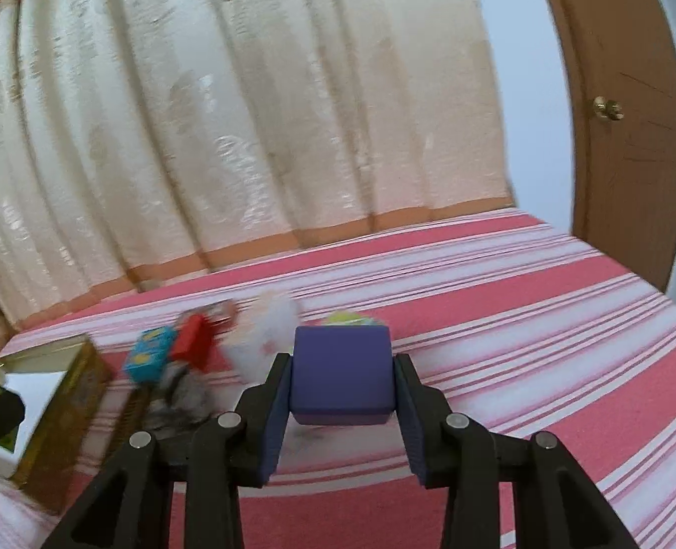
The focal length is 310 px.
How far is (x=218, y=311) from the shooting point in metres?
0.315

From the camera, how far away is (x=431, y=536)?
0.107 metres

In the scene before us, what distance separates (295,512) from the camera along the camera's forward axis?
0.133m

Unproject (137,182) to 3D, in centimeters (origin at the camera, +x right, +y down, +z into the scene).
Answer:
(-29.8, -13.9, 37.1)

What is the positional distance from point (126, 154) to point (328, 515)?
0.486m

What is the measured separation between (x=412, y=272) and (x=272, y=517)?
287mm

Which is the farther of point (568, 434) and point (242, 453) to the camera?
point (568, 434)

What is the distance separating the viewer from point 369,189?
441mm

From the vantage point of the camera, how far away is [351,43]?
12.38 inches

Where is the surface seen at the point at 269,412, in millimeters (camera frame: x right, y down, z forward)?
(-20, 40, 82)

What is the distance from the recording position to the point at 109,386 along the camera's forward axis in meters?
0.250

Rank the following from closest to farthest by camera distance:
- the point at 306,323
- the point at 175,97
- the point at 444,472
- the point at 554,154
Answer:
the point at 444,472 < the point at 306,323 < the point at 175,97 < the point at 554,154

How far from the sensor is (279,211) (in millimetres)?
440

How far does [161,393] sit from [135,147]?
35.3cm

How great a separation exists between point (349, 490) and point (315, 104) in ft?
1.370

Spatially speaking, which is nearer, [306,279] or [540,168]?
[306,279]

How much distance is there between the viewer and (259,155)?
1.290 feet
